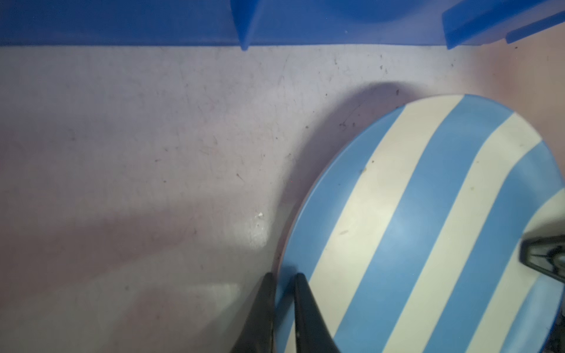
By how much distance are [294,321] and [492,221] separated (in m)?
0.144

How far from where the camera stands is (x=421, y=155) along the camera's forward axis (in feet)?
0.370

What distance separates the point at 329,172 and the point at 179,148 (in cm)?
6.7

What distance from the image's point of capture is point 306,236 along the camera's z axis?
0.312 ft

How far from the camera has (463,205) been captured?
0.415ft

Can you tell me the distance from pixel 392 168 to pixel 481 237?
86 mm

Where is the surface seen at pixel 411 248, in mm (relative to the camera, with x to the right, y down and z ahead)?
(76, 42, 117)

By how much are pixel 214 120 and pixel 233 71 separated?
2.2 centimetres

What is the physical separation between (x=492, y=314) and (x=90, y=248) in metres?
0.236

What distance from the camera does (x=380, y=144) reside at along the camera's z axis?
4.12 inches

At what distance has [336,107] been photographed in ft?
0.357

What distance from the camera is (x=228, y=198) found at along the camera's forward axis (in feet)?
0.291

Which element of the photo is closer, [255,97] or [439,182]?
[255,97]

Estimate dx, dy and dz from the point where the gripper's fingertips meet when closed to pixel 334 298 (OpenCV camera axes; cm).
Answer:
(2.7, 1.1, 1.0)

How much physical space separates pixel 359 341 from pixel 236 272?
3.13 inches

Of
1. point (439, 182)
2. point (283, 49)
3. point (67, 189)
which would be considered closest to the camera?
point (67, 189)

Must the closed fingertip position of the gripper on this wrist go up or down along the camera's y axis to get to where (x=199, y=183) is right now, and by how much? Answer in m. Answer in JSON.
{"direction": "up", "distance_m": 0.047}

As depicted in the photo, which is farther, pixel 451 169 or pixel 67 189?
pixel 451 169

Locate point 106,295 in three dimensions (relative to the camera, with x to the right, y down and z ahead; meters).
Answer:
(-0.065, 0.042, 0.072)

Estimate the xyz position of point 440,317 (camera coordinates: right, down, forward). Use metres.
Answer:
(0.100, 0.086, 0.125)

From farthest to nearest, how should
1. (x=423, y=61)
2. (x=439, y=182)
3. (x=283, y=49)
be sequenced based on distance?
(x=423, y=61) > (x=439, y=182) > (x=283, y=49)

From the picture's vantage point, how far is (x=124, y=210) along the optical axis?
74 mm

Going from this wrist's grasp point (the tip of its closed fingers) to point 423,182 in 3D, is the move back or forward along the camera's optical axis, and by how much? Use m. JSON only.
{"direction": "forward", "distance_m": 0.022}

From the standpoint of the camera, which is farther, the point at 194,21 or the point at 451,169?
the point at 451,169

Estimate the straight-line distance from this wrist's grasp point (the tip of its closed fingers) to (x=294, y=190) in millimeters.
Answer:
44

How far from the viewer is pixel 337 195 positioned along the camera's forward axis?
0.100 m

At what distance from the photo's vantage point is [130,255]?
7.5 centimetres
